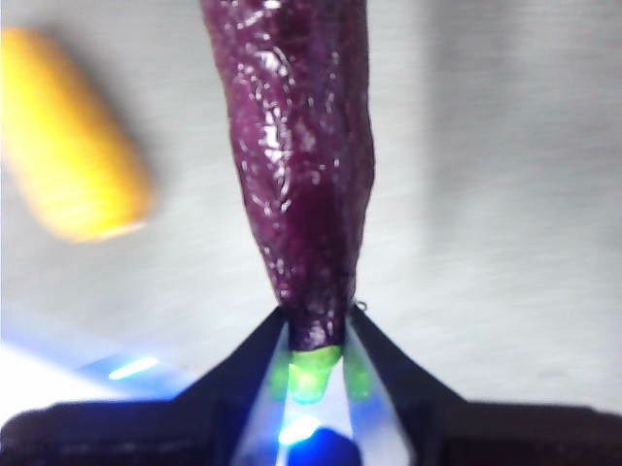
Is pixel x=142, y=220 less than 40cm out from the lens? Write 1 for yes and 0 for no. 1
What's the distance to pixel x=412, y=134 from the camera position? 20.7cm.
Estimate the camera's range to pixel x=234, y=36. 9.3cm.
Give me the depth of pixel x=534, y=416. 6.2cm.
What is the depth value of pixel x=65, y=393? 30.5cm.
